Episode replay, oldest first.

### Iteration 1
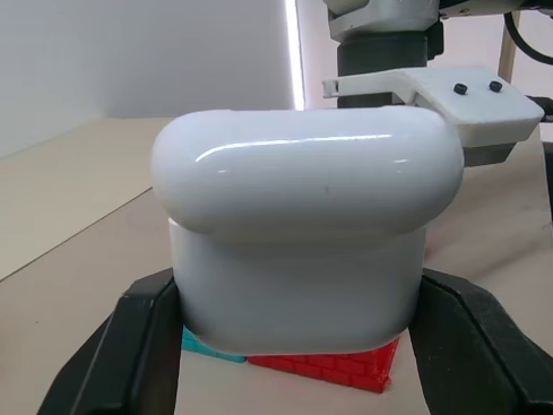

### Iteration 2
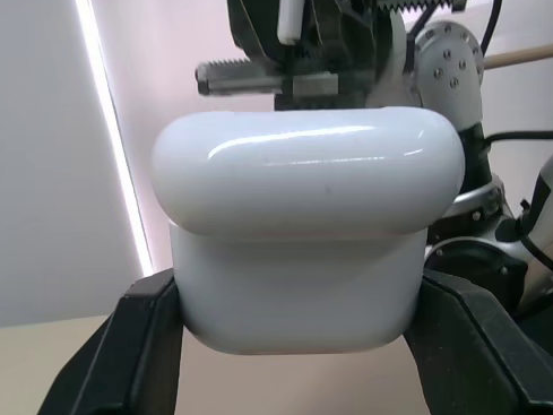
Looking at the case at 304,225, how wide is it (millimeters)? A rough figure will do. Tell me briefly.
It's about 47 mm across.
